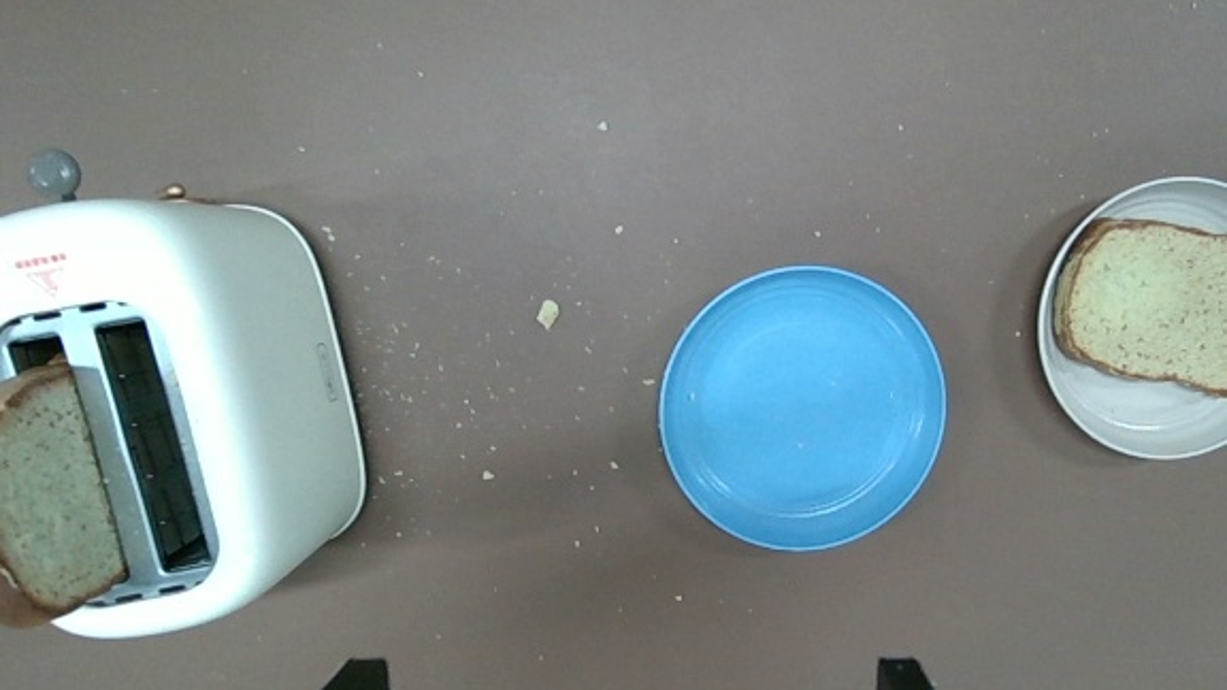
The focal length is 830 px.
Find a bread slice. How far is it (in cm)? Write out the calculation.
Position in the image: (1157, 299)
Edges: (1142, 378), (1175, 224)
Span in pixels = √((1175 − 1142)² + (378 − 224)²) = 157 px
Physical span ≈ 11.0 cm
Distance from the camera = focal length × physical span ÷ span in pixels = 830 × 11.0 ÷ 157 = 58.2 cm
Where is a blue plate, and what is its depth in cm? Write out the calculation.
Position in the image: (802, 405)
Edges: (661, 407), (944, 407)
Span in pixels = 944 − 661 = 283 px
Physical span ≈ 19.9 cm
Distance from the camera = focal length × physical span ÷ span in pixels = 830 × 19.9 ÷ 283 = 58.4 cm
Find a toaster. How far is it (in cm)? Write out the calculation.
Position in the image: (186, 311)
Edges: (135, 200), (227, 612)
Span in pixels = √((227 − 135)² + (612 − 200)²) = 422 px
Physical span ≈ 21.3 cm
Distance from the camera = focal length × physical span ÷ span in pixels = 830 × 21.3 ÷ 422 = 41.9 cm
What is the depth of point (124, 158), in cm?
54.3
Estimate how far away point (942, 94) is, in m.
0.57
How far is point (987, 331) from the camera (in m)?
0.59
